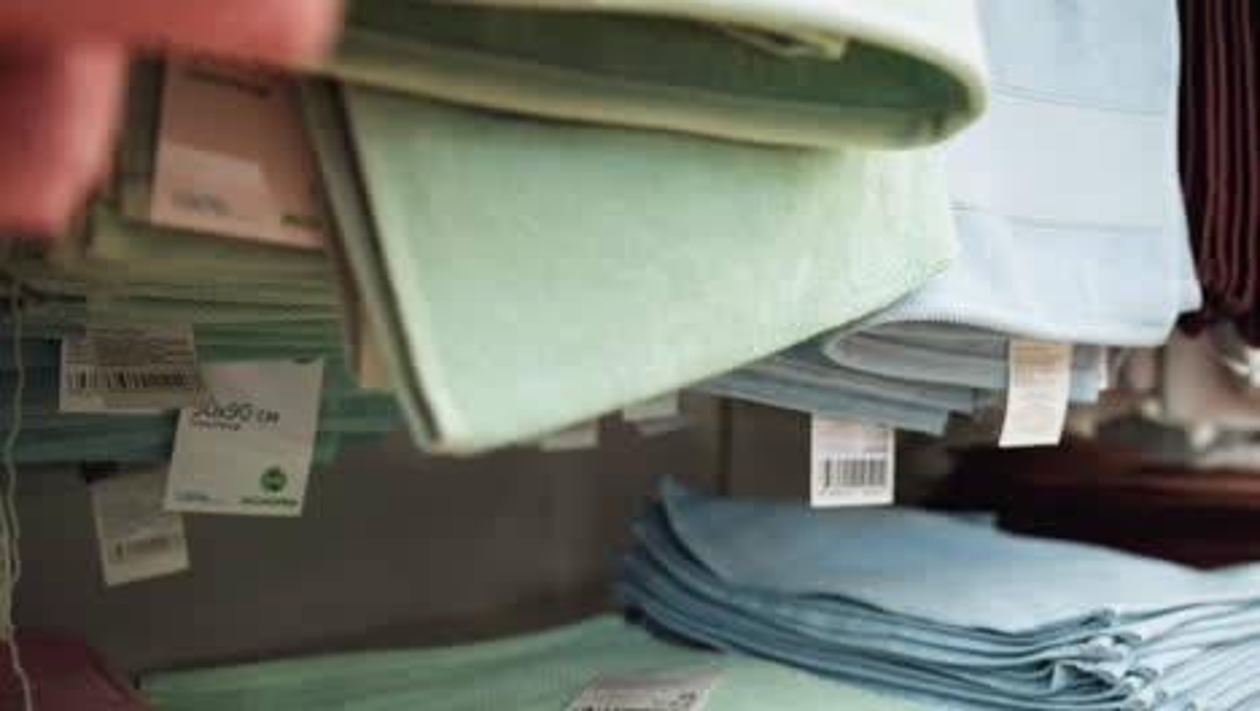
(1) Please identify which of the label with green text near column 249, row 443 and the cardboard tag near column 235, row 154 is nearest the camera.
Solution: cardboard tag
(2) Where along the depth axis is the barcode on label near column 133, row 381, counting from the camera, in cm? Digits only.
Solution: 92.5
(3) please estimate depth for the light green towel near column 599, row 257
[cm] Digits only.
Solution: 73.3
